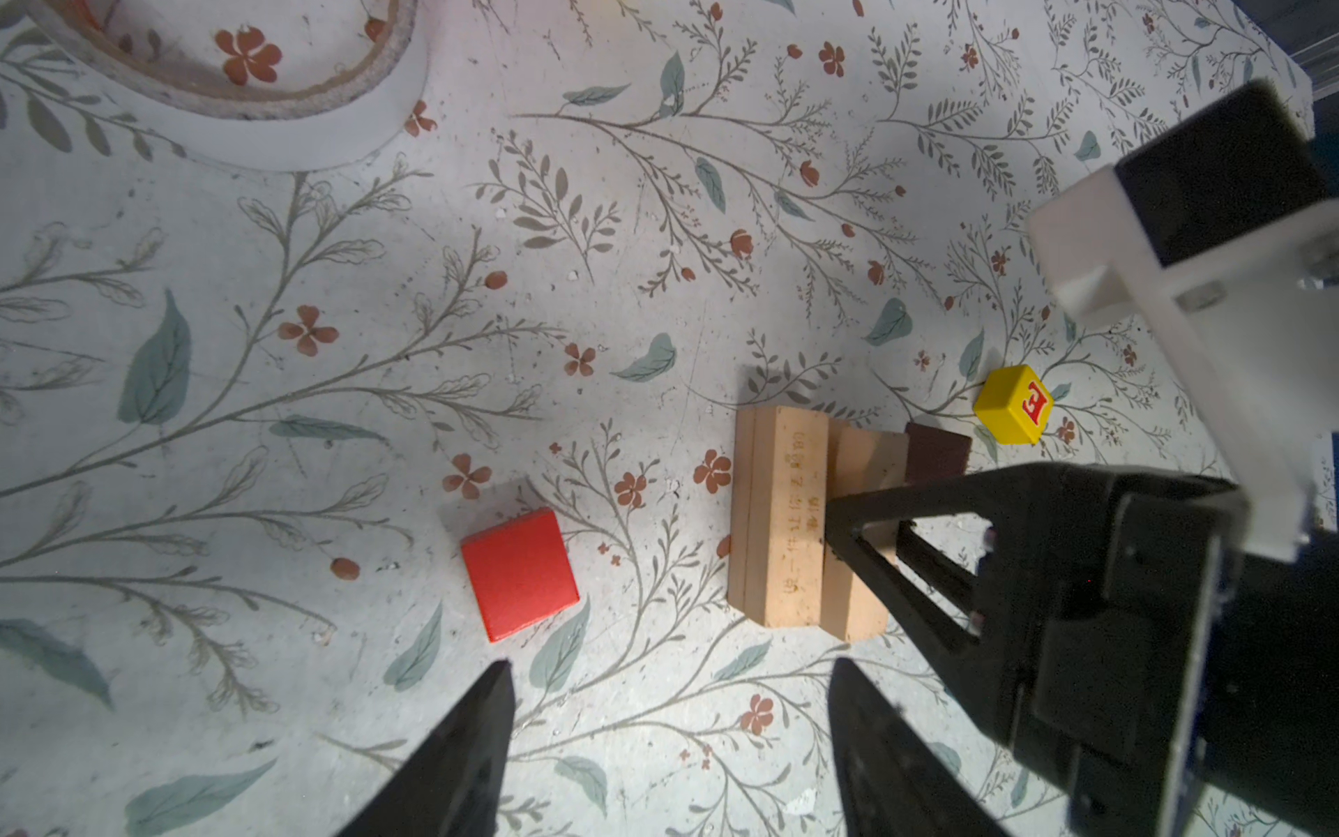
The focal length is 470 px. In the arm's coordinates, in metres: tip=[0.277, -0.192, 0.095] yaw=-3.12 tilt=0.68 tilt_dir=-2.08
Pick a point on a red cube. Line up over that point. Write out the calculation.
Red cube: pixel (520, 573)
Going straight down, the gripper lands at: (577, 594)
Error right in the picture ≈ -0.022 m
Error up in the picture ≈ 0.010 m
Picture right, in the arm's axes = (cos(yaw), sin(yaw)) = (cos(-3.12), sin(-3.12)) = (-1.000, -0.022)
Picture up, in the arm's axes = (-sin(yaw), cos(yaw)) = (0.022, -1.000)
Move = error right × picture right + error up × picture up = -0.022 × (-1.000, -0.022) + 0.010 × (0.022, -1.000) = (0.022, -0.010) m
Target = tip + move = (0.277, -0.192) + (0.022, -0.010) = (0.299, -0.202) m
Distance to move = √(0.022² + (-0.010)²) = 0.024 m
Already lined up (within 0.02 m)? 0.024 ≥ 0.02, so no
